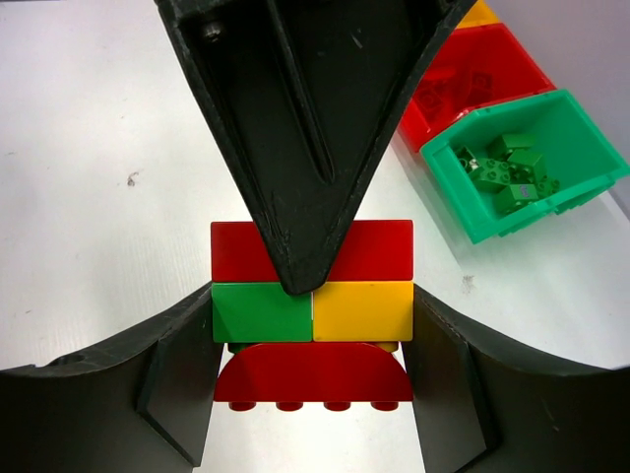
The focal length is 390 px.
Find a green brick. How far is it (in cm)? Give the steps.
Location: (252, 312)
Edge pixels: (213, 312), (311, 312)
Size in the image = 311 - 213 = 98 px
True size ≈ 3.2 cm
Distance = focal length × true size / size in the image = 390 × 3.2 / 98 = 12.7 cm
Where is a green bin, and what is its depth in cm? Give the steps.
Location: (581, 158)
Edge pixels: (494, 106), (556, 213)
Size in the image = √((556 - 494)² + (213 - 106)²) = 124 px
True size ≈ 12.5 cm
Distance = focal length × true size / size in the image = 390 × 12.5 / 124 = 39.3 cm
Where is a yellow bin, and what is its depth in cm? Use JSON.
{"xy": [488, 17], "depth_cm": 48.7}
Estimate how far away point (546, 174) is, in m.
0.461
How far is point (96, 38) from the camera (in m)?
0.457
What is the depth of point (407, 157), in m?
0.460
